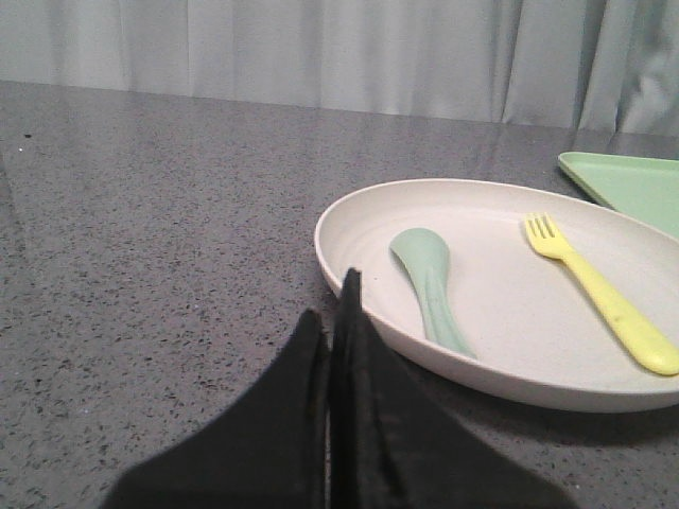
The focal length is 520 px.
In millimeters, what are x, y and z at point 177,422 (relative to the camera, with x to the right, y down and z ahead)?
(-62, 73, 199)

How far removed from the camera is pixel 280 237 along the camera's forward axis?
35.2cm

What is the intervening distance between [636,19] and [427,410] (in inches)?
31.08

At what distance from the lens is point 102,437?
0.190 metres

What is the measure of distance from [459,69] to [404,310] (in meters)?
0.531

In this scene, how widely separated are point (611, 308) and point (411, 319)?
11.0 cm

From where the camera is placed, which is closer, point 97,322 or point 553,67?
point 97,322

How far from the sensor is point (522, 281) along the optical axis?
32.1 centimetres

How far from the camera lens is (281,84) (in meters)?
0.733

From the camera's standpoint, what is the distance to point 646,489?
7.41 inches

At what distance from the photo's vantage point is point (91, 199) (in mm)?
384

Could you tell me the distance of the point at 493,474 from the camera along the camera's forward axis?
6.3 cm

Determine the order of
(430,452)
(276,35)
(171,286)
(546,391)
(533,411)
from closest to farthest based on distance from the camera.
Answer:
1. (430,452)
2. (546,391)
3. (533,411)
4. (171,286)
5. (276,35)

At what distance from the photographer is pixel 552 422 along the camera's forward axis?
0.215m

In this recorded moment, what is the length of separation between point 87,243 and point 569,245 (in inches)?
12.21

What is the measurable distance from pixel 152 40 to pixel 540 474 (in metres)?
0.701

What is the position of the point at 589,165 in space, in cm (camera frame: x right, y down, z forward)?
(26.5, -6.9, 55.9)

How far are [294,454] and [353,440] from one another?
0.79 inches

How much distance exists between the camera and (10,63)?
28.46 inches

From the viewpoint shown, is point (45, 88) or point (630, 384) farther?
point (45, 88)

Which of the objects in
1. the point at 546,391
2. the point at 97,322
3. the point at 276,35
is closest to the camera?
the point at 546,391

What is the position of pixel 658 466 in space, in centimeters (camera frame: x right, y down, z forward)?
(12.1, 8.9, 19.8)

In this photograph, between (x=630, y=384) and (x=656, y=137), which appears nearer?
(x=630, y=384)
